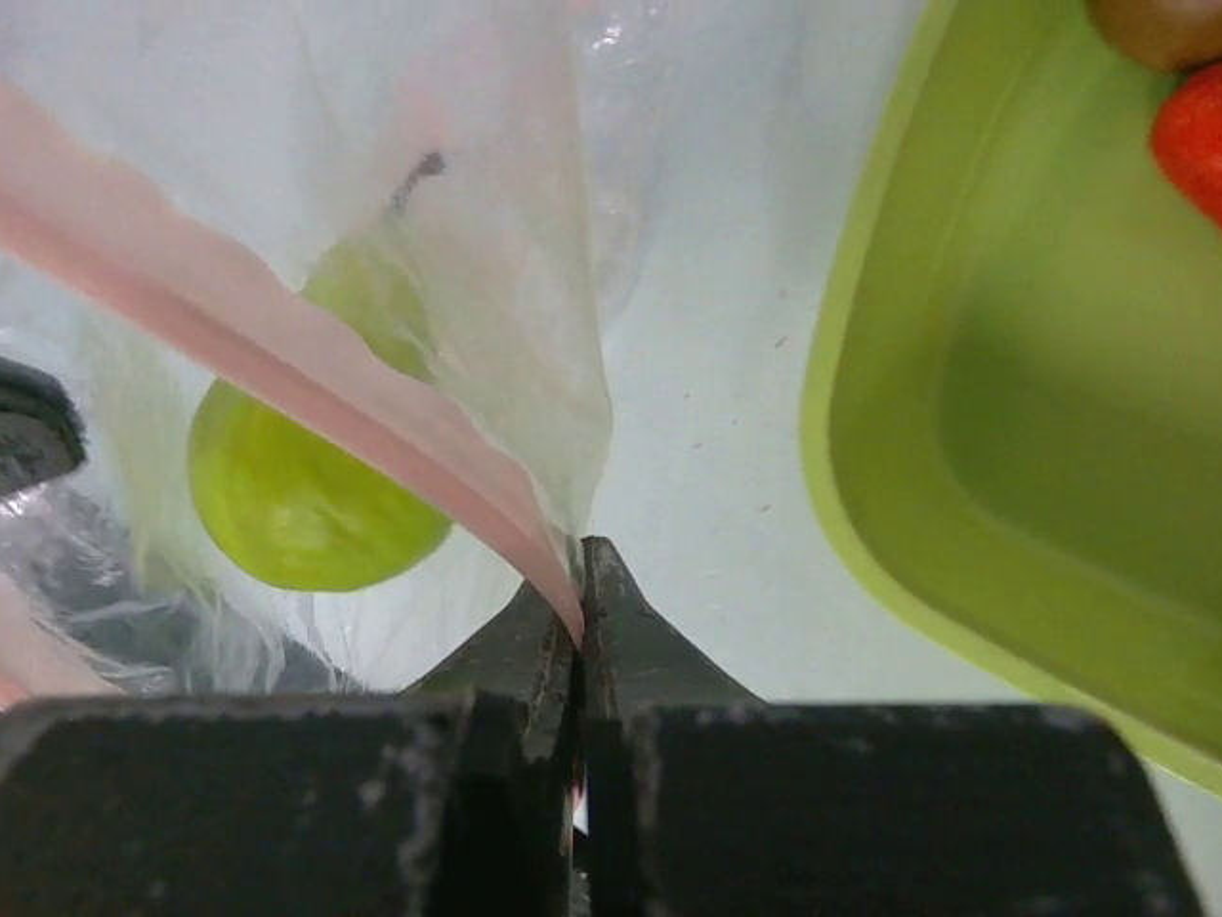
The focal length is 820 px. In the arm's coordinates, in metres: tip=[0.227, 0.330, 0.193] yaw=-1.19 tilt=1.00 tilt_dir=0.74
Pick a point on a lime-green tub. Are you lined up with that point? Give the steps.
Lime-green tub: at (1096, 421)
Going straight down, the gripper lands at: (809, 519)
Offset right in the picture ≈ 0.092 m
Offset up in the picture ≈ 0.033 m
Picture right, in the arm's axes = (cos(yaw), sin(yaw)) = (cos(-1.19), sin(-1.19)) = (0.372, -0.928)
Picture up, in the arm's axes = (-sin(yaw), cos(yaw)) = (0.928, 0.372)
Move = offset right × picture right + offset up × picture up = 0.092 × (0.372, -0.928) + 0.033 × (0.928, 0.372) = (0.065, -0.073) m
New position = tip + move = (0.227, 0.330) + (0.065, -0.073) = (0.292, 0.257) m
Distance to move = √(0.065² + (-0.073)²) = 0.098 m
Lined up (within 0.02 m)? 0.098 ≥ 0.02, so no
